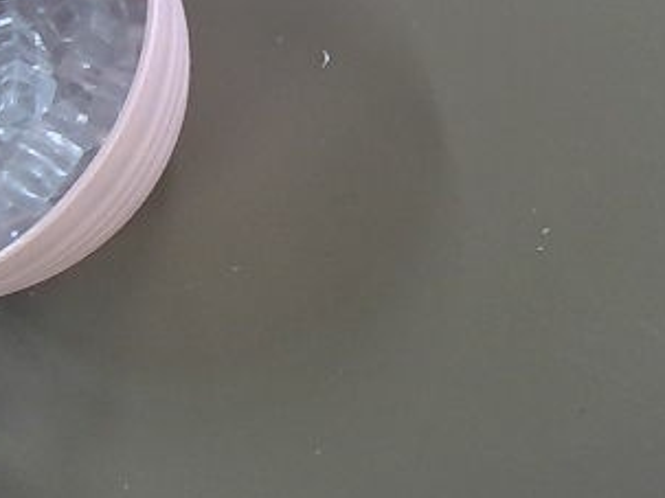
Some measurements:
Less than 40 in between the lens and the surface at (358, 450)? Reply YES or NO. YES
whats closer to the camera the surface at (211, 154) or the surface at (617, 218) The surface at (617, 218)
From the camera, how far is the surface at (303, 163)? Use inches. Round it. Around 17 in
The surface at (663, 450) is how far from the camera? Use inches. Round it. Around 14 in
